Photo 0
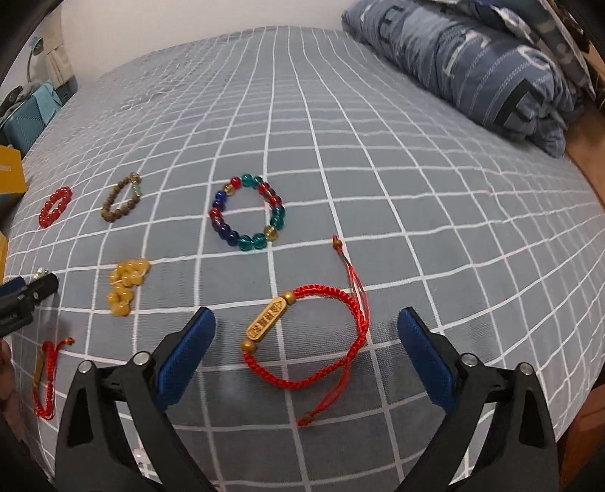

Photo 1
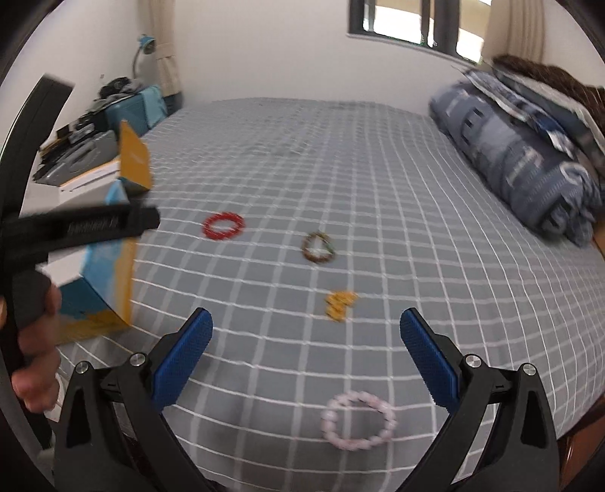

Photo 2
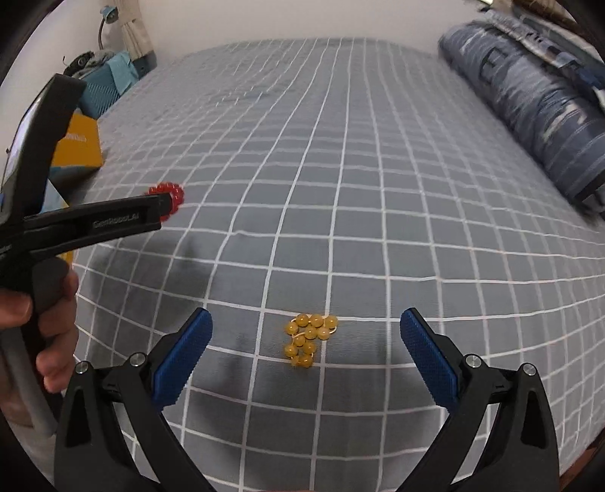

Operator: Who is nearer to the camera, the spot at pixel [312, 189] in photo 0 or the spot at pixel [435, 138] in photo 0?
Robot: the spot at pixel [312, 189] in photo 0
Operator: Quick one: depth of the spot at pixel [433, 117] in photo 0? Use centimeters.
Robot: around 31 cm
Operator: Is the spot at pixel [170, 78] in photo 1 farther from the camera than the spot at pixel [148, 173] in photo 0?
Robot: yep
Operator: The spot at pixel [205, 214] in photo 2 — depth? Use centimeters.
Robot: around 24 cm
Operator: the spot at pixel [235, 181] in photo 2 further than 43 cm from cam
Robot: nope
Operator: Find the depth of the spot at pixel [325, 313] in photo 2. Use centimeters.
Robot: around 17 cm
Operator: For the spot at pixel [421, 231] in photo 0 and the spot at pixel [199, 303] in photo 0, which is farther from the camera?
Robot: the spot at pixel [421, 231] in photo 0
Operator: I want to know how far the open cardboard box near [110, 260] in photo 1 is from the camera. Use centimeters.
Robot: around 23 cm
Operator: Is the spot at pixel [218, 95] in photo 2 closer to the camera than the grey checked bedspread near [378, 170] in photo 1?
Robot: yep
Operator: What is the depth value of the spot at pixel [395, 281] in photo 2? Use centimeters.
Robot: around 19 cm
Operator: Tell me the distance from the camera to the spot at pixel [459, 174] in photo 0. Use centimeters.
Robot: around 21 cm
